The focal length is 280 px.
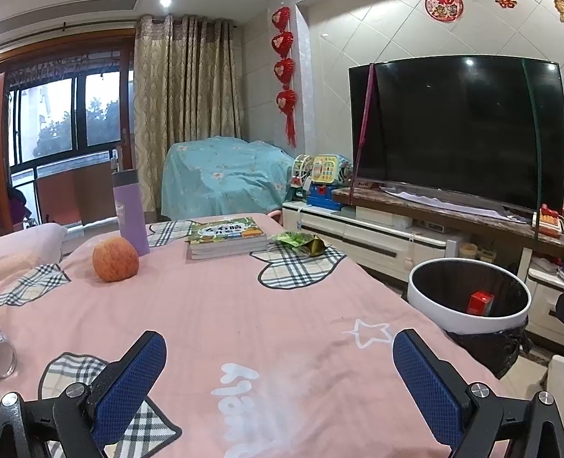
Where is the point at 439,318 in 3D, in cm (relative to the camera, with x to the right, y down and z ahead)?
(19.2, 10.4, 28.3)

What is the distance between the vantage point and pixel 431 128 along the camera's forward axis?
3.867 ft

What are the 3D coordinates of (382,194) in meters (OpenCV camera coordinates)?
(0.546, -0.198, 1.445)

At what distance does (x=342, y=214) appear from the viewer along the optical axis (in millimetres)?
1570

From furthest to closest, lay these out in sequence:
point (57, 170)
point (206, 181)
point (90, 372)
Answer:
point (57, 170) > point (206, 181) > point (90, 372)

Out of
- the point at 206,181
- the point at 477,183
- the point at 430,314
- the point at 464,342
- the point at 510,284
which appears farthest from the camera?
the point at 206,181

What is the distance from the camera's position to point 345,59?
66.05 inches

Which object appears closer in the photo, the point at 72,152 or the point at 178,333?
the point at 178,333

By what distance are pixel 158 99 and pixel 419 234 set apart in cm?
235.6

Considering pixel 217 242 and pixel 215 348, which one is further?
pixel 217 242

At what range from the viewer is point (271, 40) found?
2116mm

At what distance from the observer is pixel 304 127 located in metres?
2.002

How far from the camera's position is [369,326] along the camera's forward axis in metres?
0.305

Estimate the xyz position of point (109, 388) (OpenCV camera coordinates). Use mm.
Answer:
(-53, 47, 62)

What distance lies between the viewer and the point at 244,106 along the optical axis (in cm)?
272.9

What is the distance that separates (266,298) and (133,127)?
2.388 m

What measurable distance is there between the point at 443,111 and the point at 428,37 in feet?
1.860

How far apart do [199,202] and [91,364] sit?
5.645ft

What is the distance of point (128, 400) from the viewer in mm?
68

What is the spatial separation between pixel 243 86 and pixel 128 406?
305.7 cm

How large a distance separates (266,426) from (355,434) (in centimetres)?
7.1

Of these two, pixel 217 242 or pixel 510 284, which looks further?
pixel 217 242

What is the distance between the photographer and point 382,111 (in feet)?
4.490
